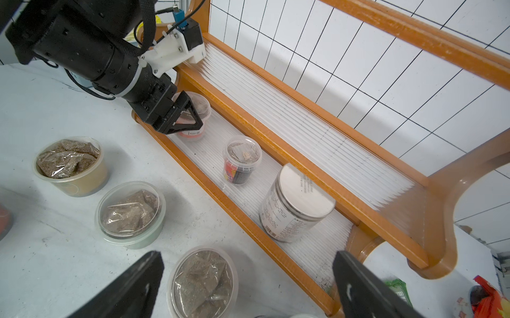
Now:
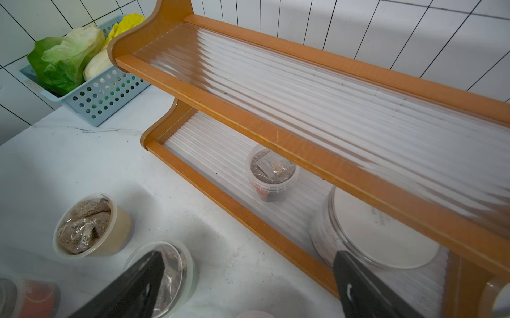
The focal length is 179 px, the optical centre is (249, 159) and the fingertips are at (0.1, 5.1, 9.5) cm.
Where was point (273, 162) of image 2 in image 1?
[244, 151]
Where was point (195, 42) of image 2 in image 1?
[204, 50]
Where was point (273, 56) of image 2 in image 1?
[260, 80]
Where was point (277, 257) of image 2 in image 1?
[231, 225]
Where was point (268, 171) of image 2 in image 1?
[239, 155]
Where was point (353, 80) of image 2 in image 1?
[314, 116]
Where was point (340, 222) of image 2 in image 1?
[282, 190]
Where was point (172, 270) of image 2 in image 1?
[148, 206]
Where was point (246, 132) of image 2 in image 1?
[235, 115]
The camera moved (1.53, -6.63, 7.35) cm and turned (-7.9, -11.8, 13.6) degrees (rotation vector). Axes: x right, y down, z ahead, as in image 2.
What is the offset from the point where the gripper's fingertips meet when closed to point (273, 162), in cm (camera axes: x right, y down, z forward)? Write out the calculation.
Match in image 1: (244, 151)
Lens distortion: small
Corrected for the turn = (244, 151) rotated by (7.9, 11.8, -13.6) degrees = (276, 123)
Disparity in y = 123 - 162 = -39 px
Pixels from centre = 123 - 159 = -36 px
Depth = (focal length * move down - pixels from centre * move ahead) / disparity = (179 * (-6.63) - (-36) * 7.35) / (-39) = (-1186.77 - (-264.6)) / (-39) = -922.17 / (-39) = 23.6 cm
Right of the camera: about 3.3 cm
Down from the camera: about 0.5 cm
Offset = (right, down, depth) - fingertips = (3.3, 0.5, 23.6) - (0.1, 5.1, 9.5) = (3.2, -4.6, 14.1) cm
Between the fingers? no
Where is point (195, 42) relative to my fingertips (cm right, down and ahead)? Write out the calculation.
Match in image 1: (204, 50)
Lens distortion: small, but non-square pixels can throw off triangulation
Estimated depth: about 24.8 cm
Right of the camera: about -7.4 cm
Down from the camera: about -15.2 cm
Offset = (right, down, depth) - fingertips = (-7.4, -15.2, 24.8) - (0.1, 5.1, 9.5) = (-7.5, -20.3, 15.3) cm
Between the fingers? no
